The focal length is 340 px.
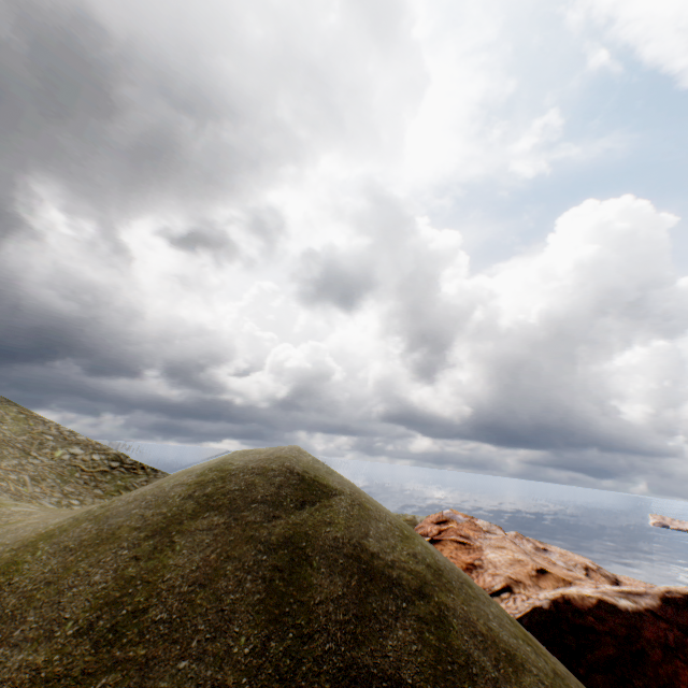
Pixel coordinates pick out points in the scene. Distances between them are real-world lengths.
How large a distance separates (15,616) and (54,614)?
0.65 metres

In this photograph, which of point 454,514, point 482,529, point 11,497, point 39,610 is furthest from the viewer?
point 454,514

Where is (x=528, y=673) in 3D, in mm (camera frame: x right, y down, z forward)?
(3739, 6682, 6977)

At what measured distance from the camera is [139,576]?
680 centimetres

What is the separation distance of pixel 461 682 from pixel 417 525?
24204mm

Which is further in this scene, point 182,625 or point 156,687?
point 182,625

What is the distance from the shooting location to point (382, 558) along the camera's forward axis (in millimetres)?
7965

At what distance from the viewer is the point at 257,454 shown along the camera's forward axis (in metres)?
11.7

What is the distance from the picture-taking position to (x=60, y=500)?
24000mm

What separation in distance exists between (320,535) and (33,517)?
10273 mm

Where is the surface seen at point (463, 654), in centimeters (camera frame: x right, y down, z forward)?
(227, 587, 651)

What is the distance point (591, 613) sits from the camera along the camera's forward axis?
13242mm

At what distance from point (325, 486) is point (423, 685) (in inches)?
195

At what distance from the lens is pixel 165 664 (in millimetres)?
5379

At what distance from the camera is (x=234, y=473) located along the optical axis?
10.1 m

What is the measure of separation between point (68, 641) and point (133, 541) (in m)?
2.11

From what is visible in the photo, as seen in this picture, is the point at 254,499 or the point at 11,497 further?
the point at 11,497

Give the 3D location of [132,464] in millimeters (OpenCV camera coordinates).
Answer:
(-19938, 11415, 32469)

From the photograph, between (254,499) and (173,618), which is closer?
(173,618)

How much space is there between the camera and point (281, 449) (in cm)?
1207

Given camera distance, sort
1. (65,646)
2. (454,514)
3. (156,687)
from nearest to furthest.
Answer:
(156,687) < (65,646) < (454,514)

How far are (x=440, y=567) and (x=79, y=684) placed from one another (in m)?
7.59

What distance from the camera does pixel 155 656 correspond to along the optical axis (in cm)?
549
